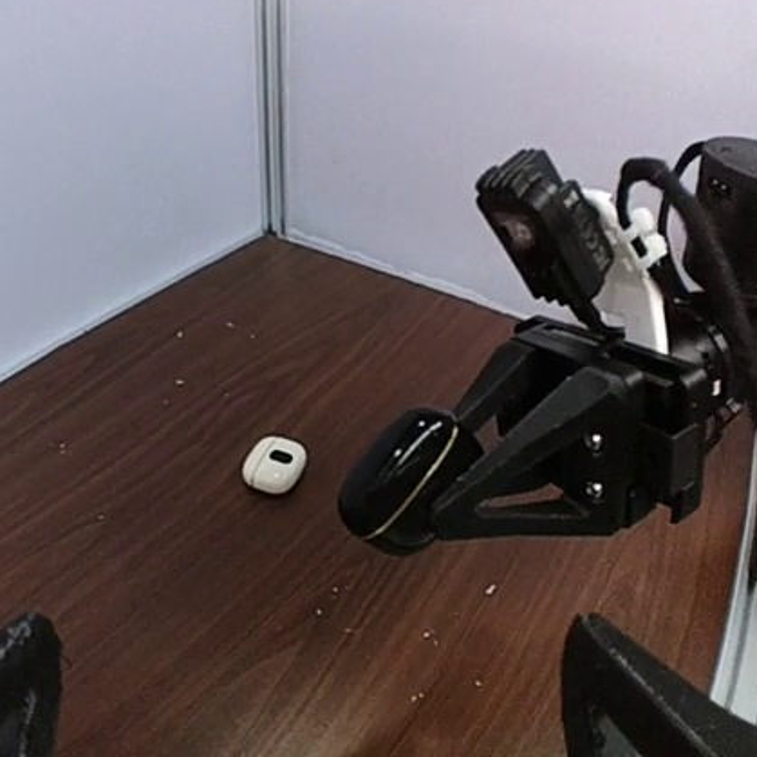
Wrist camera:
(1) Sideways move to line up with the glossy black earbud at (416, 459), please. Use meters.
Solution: 0.035 meters to the right, approximately.
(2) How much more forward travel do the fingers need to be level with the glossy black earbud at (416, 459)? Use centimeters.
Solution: The glossy black earbud at (416, 459): 10.3 centimeters.
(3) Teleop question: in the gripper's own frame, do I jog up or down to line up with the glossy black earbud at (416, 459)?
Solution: You'd move down.
